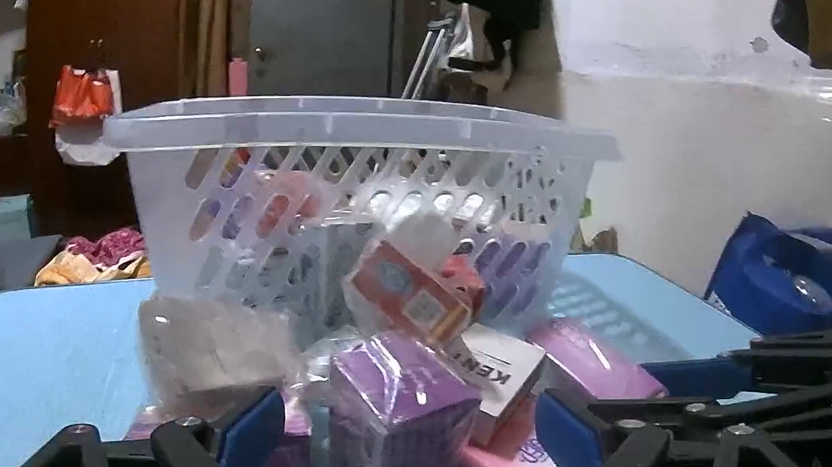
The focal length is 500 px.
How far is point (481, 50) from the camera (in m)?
1.277
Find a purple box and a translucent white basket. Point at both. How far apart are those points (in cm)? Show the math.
Purple box: at (403, 410), depth ≈ 13.4 cm
Translucent white basket: at (212, 164), depth ≈ 21.3 cm
Difference across the image ≈ 12.5 cm
Depth difference = 21.3 - 13.4 = 7.9 cm
Total distance = sqrt(difference across the image^2 + depth difference^2) = sqrt(12.5^2 + 7.9^2) = 14.8 cm
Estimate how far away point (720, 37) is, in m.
0.689
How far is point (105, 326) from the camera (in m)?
0.277
